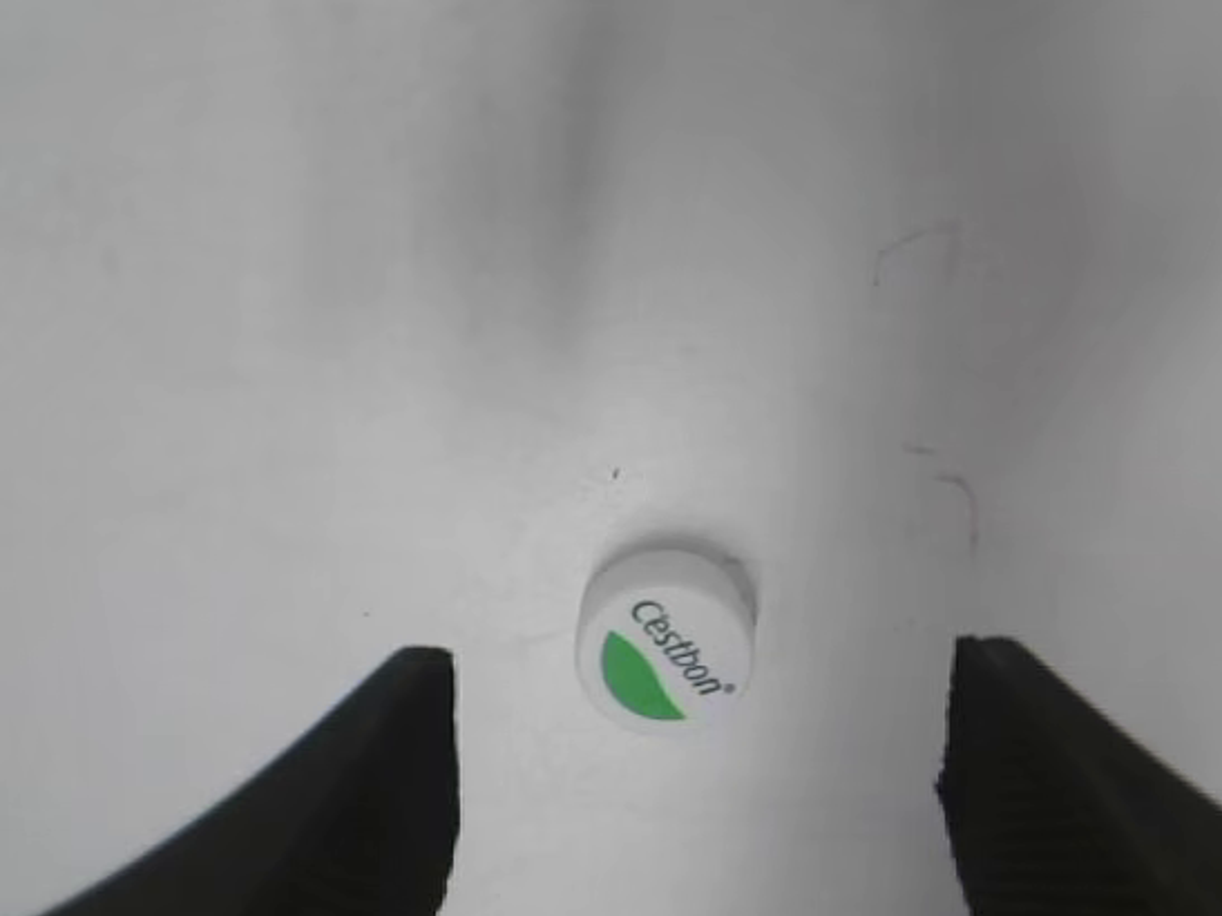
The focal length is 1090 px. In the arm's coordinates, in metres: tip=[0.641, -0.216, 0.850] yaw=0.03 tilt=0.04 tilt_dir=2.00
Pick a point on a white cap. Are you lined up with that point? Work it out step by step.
White cap: pixel (666, 619)
Going straight down, the gripper lands at: (707, 487)
Offset right in the image ≈ -0.008 m
Offset up in the image ≈ -0.017 m
Image right, in the arm's axes = (cos(yaw), sin(yaw)) = (cos(0.03), sin(0.03)) = (1.000, 0.030)
Image up, in the arm's axes = (-sin(yaw), cos(yaw)) = (-0.030, 1.000)
Move = offset right × image right + offset up × image up = -0.008 × (1.000, 0.030) + (-0.017) × (-0.030, 1.000) = (-0.007, -0.017) m
Goal = tip + move = (0.641, -0.216) + (-0.007, -0.017) = (0.634, -0.233) m
Distance to move = √((-0.007)² + (-0.017)²) = 0.018 m
Lined up (within 0.02 m)? 0.018 < 0.02, so yes
